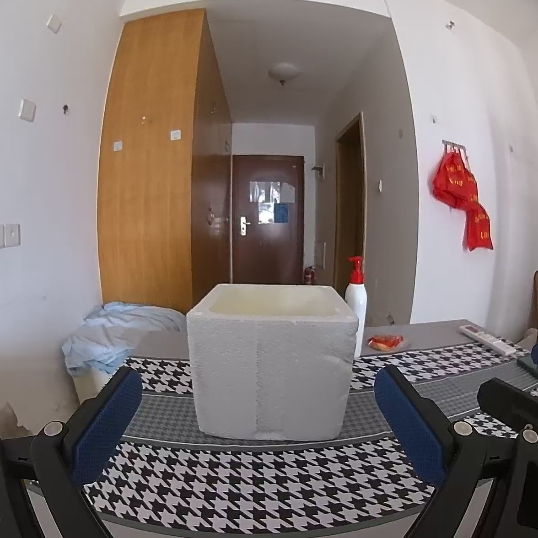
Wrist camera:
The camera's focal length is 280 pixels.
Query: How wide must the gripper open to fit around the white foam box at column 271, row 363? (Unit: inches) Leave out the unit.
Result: 6.9
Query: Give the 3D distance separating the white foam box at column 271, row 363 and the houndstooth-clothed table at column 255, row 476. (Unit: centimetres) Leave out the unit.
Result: 12.8
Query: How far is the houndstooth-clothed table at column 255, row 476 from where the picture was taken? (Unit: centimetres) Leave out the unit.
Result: 25.2
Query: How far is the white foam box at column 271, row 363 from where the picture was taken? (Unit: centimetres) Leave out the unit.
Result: 28.4
